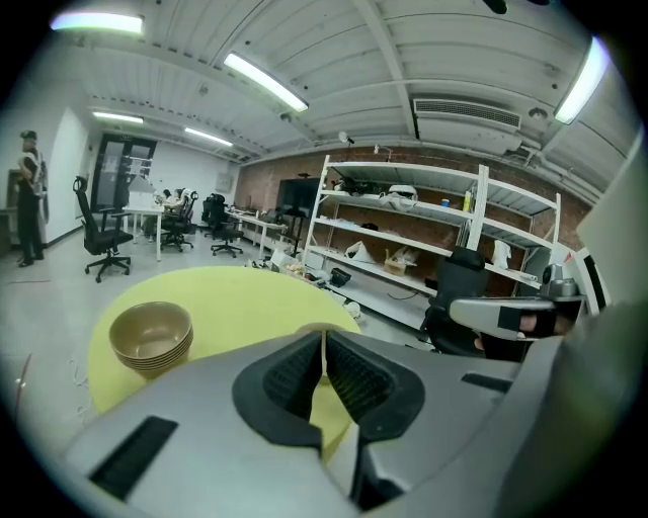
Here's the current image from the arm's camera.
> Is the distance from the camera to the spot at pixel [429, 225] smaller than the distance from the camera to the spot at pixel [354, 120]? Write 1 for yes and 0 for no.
1
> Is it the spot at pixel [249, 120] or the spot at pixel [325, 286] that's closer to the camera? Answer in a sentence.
That's the spot at pixel [325, 286].
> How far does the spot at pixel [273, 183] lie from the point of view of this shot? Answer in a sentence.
It's roughly 414 centimetres from the lens.
